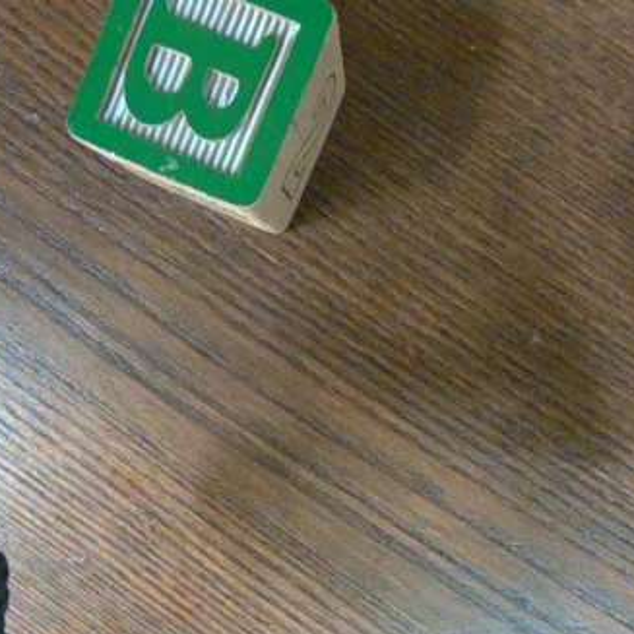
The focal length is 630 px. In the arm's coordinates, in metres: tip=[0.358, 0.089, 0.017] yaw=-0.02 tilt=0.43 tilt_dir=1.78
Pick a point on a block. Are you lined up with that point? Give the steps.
Block: pixel (214, 80)
Spot straight below the gripper: (326, 520)
Error right in the image ≈ -0.013 m
Error up in the image ≈ 0.071 m
Image right, in the arm's axes = (cos(yaw), sin(yaw)) = (cos(-0.02), sin(-0.02)) = (1.000, -0.020)
Image up, in the arm's axes = (-sin(yaw), cos(yaw)) = (0.020, 1.000)
Move = error right × image right + error up × image up = -0.013 × (1.000, -0.020) + 0.071 × (0.020, 1.000) = (-0.012, 0.071) m
New position = tip + move = (0.358, 0.089) + (-0.012, 0.071) = (0.346, 0.160) m
Distance to move = √((-0.012)² + 0.071²) = 0.072 m
Lined up (within 0.02 m)? 0.072 ≥ 0.02, so no
